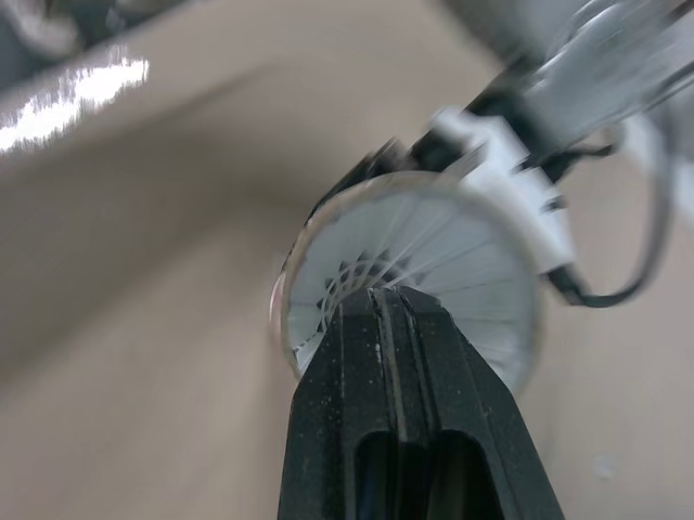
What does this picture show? A dark gripper points toward a round, whitish object with lines radiating from its center, with robot-like hardware and a cable behind it and a blurry beige surface around it.
please estimate depth for the point near [461, 260]
Measure in centimeters. Reply in plain English. Roughly 12 centimetres from the viewpoint.
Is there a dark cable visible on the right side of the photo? Yes, a curved dark cable.
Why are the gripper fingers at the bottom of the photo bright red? They aren't red; they're black.
